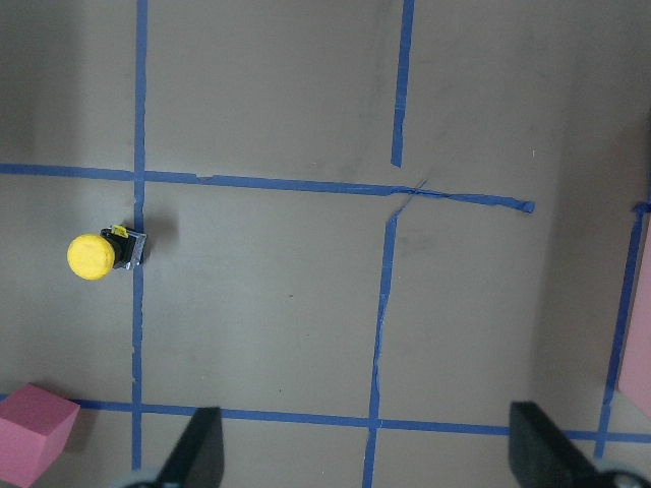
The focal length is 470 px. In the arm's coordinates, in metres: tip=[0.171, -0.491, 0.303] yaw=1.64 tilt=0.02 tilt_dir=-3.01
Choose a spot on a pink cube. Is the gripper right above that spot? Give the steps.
Pink cube: at (37, 419)
Going straight down, the gripper lands at: (343, 279)
Error right in the picture ≈ -0.291 m
Error up in the picture ≈ -0.120 m
Picture right, in the arm's axes = (cos(yaw), sin(yaw)) = (cos(1.64), sin(1.64)) = (-0.069, 0.998)
Picture up, in the arm's axes = (-sin(yaw), cos(yaw)) = (-0.998, -0.069)
Move = error right × picture right + error up × picture up = -0.291 × (-0.069, 0.998) + (-0.120) × (-0.998, -0.069) = (0.140, -0.282) m
Target = tip + move = (0.171, -0.491) + (0.140, -0.282) = (0.311, -0.773) m
Length of the move = √(0.140² + (-0.282)²) = 0.315 m
Lined up (within 0.02 m)? 0.315 ≥ 0.02, so no
